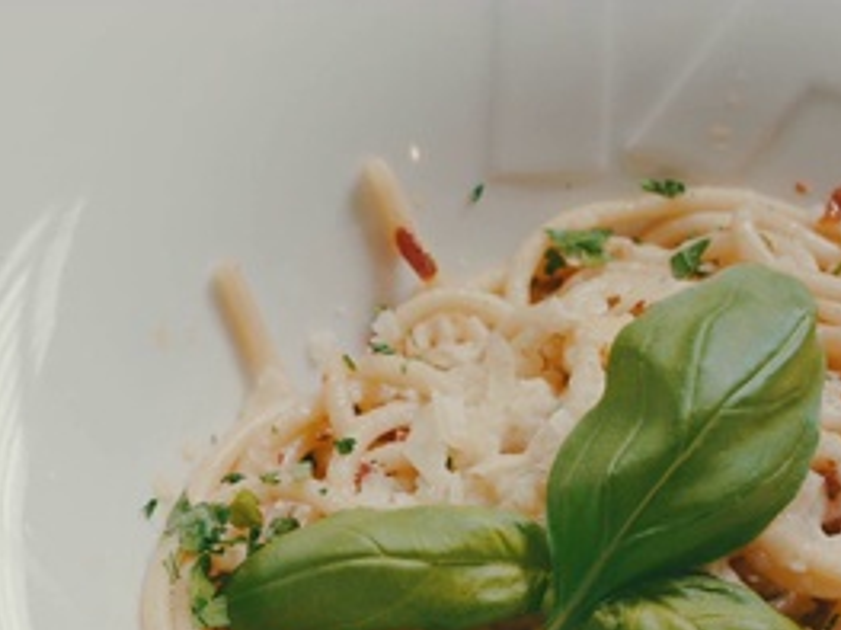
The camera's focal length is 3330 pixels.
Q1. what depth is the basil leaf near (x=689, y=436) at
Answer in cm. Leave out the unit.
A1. 45.7

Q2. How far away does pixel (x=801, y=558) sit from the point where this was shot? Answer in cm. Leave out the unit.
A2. 48.1

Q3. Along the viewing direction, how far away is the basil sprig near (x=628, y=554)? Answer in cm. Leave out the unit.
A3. 46.0

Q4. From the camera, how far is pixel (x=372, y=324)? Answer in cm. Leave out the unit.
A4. 52.8

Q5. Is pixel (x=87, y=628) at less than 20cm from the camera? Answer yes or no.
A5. no

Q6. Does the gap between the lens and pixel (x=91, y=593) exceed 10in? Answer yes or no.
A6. yes

